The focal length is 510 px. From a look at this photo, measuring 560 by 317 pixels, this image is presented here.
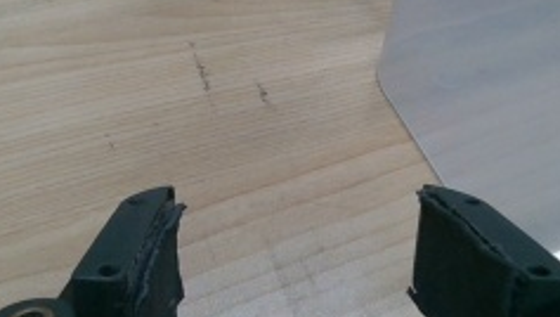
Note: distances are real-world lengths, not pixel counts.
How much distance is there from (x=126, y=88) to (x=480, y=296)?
0.167 m

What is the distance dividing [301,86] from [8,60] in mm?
126

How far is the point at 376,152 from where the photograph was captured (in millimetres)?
197

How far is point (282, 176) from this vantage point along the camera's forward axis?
0.189 metres

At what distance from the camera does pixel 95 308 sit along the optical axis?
6.7cm

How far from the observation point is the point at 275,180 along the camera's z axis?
0.187 metres

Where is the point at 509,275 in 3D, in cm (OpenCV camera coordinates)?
(3.3, 1.7, 7.5)

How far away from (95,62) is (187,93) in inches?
1.74

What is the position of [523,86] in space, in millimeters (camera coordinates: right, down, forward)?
(65, -19, 143)

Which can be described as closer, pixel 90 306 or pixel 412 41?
pixel 90 306

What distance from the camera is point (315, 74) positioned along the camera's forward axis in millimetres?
219

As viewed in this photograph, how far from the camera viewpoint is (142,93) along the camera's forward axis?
0.685 ft

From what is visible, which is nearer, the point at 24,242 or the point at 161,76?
the point at 24,242

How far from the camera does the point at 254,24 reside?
0.236 m

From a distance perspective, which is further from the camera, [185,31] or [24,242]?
[185,31]

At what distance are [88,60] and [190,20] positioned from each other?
49 mm

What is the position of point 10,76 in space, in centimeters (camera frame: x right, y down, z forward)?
(-11.3, -3.4, 21.0)

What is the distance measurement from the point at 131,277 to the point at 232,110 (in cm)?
14.1

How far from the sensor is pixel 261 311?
6.22 inches

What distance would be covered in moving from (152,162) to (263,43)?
3.00 inches

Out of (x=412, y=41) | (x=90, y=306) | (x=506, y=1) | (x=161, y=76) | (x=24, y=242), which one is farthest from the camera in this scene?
(x=161, y=76)

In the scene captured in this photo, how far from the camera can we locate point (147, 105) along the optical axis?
0.672 feet

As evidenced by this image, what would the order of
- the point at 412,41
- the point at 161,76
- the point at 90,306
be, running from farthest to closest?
1. the point at 161,76
2. the point at 412,41
3. the point at 90,306
